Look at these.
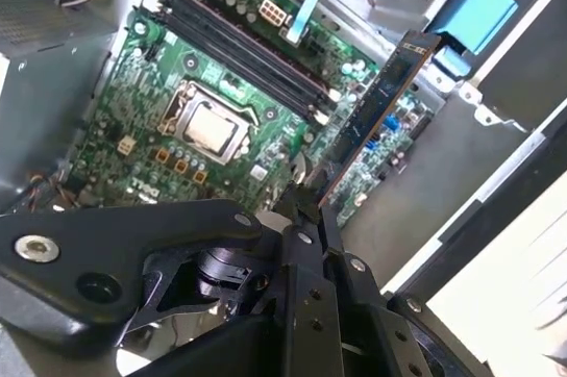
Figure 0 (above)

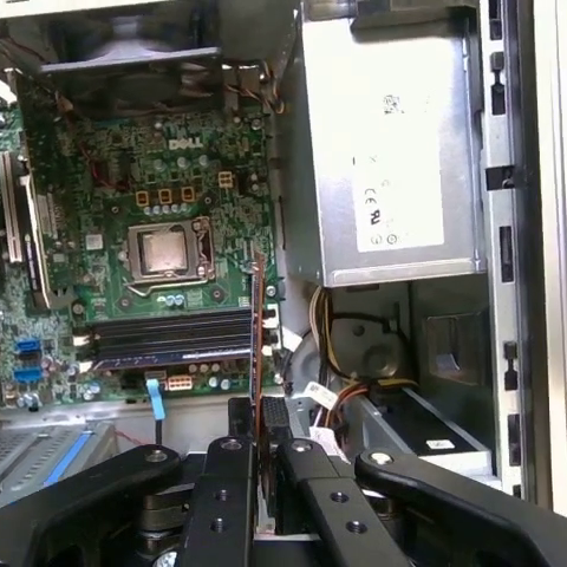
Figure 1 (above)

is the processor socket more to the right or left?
Left.
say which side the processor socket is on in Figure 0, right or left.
Left.
